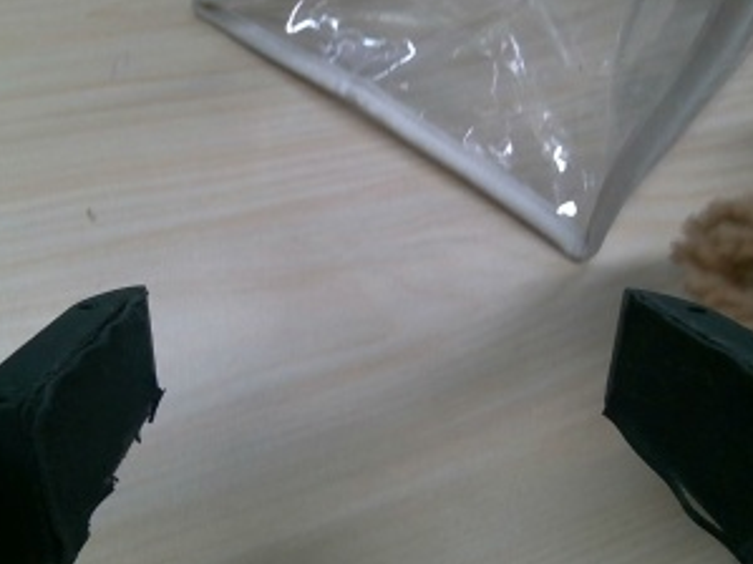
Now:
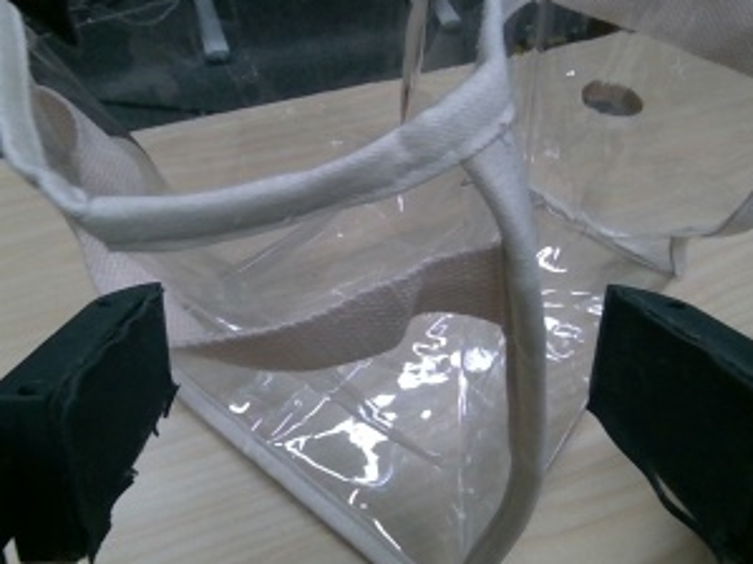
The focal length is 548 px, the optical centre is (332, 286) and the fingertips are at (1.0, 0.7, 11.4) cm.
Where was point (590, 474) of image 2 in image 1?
[720, 151]
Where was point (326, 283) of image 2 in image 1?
out of view
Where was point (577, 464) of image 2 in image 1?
[705, 142]
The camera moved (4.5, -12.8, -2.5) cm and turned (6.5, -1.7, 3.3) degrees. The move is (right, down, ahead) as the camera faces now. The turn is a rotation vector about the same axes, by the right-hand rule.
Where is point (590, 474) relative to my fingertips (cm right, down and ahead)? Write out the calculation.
In image 1: (720, 151)
Lens distortion: small
Without the rotation = (720, 151) rotated by (-6.5, 1.7, -3.3) degrees = (729, 191)
Shift in y = 191 - 474 = -283 px
Pixels from centre = 191 - 286 = -95 px
Depth = (focal length * move down - pixels from centre * move ahead) / shift = (548 * (-12.8) - (-95) * (-2.5)) / (-283) = (-7014.4 - 237.5) / (-283) = -7251.9 / (-283) = 25.6 cm
Right of the camera = (x - centre x) * depth / focal length = (590 - 332) * 25.6 / 548 = 12.1 cm
Down from the camera = (y - centre y) * depth / focal length = (474 - 286) * 25.6 / 548 = 8.8 cm
From the fingertips = (right, down, depth) - fingertips = (12.1, 8.8, 25.6) - (1.0, 0.7, 11.4) = (11.1, 8.1, 14.2) cm
Between the fingers? no
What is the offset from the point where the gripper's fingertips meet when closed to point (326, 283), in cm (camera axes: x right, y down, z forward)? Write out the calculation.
In image 1: out of view, so can't triangulate
Depth ≈ 32.0 cm
Right of the camera = (x - centre x) * depth / focal length = (326 - 332) * 32.0 / 548 = -0.4 cm
Down from the camera = (y - centre y) * depth / focal length = (283 - 286) * 32.0 / 548 = -0.2 cm
From the fingertips = (right, down, depth) - fingertips = (-0.4, -0.2, 32.0) - (1.0, 0.7, 11.4) = (-1.4, -0.9, 20.6) cm
Between the fingers? no
